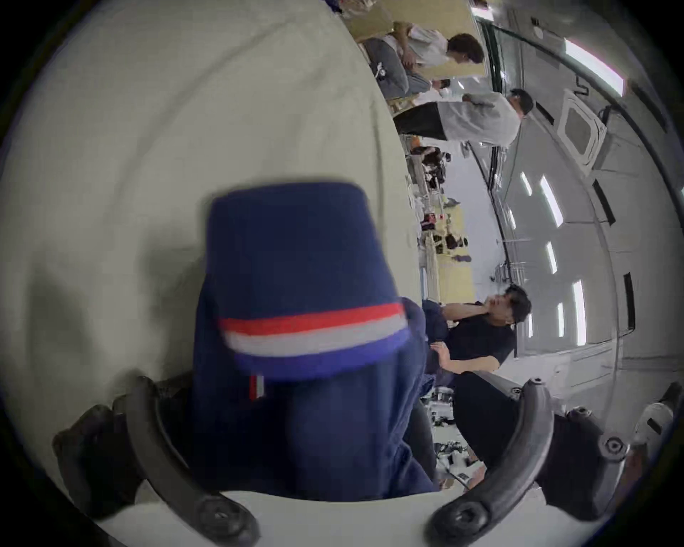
Operator: Can you tell how far point <504, 164> is from the camera? In m, please. Roughly is fine.
Robot: 5.83
Operator: What's the depth to point <452, 313>? In m, please. Roughly is fine.
Robot: 1.08
Operator: Is point <312, 111> farther from the camera than point <454, 310>?
Robot: No.
Operator: Work out whether point <289, 154> or point <399, 194> is the more distant one.
Robot: point <399, 194>
